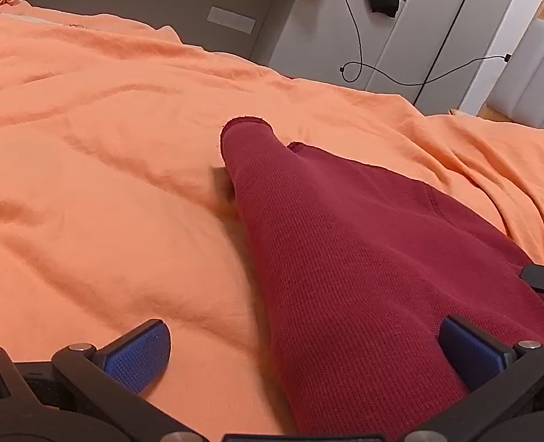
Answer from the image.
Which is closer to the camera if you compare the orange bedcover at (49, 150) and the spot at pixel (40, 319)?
That would be the spot at pixel (40, 319).
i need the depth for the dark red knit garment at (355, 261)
The camera is 15.0 centimeters from the dark red knit garment at (355, 261).
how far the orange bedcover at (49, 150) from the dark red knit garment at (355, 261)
20.6 centimeters or so.
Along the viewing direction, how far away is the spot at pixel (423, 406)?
Estimated at 10.3 centimeters.
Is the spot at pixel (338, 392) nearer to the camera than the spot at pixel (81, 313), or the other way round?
It's the spot at pixel (338, 392).
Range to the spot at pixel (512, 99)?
Around 130.0 centimeters.
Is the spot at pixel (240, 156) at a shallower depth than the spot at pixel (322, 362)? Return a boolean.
false
